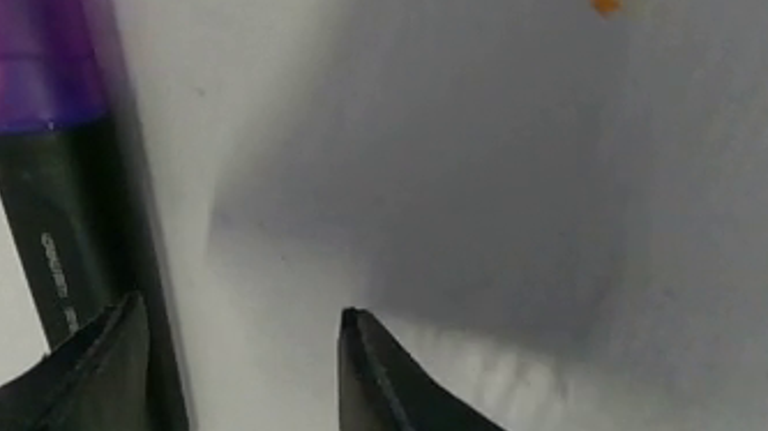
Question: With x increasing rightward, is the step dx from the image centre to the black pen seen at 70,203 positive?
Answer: no

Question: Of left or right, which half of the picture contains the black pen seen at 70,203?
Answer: left

